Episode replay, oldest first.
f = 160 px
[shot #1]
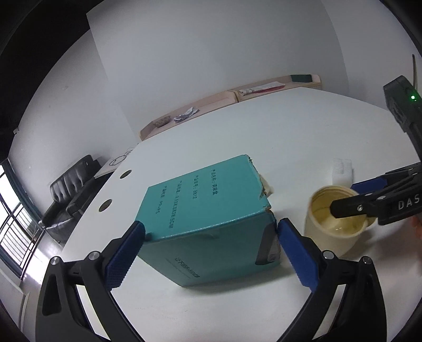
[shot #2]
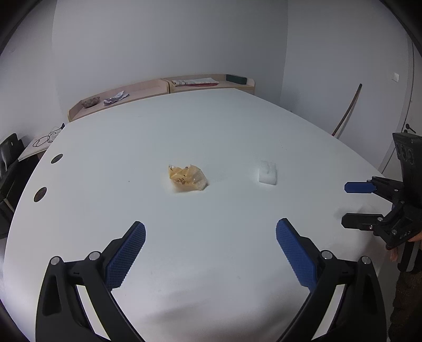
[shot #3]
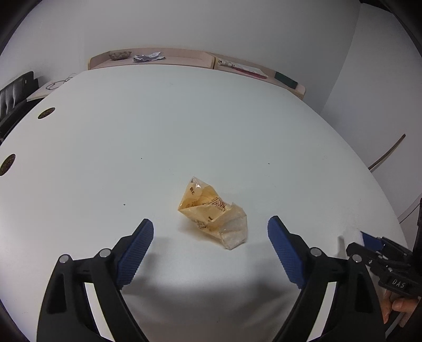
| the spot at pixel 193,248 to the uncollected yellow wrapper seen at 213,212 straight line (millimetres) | 38 |
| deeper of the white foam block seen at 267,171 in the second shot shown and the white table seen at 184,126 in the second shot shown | white table |
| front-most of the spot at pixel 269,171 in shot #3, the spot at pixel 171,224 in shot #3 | spot at pixel 171,224 in shot #3 |
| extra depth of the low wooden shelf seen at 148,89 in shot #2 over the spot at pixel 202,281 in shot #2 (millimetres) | 1011 |
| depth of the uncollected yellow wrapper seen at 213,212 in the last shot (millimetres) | 123 |
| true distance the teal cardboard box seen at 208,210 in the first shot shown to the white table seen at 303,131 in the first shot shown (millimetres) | 378 |
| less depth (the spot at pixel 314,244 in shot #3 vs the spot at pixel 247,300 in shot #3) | spot at pixel 247,300 in shot #3 |
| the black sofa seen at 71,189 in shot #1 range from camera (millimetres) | 1820 |
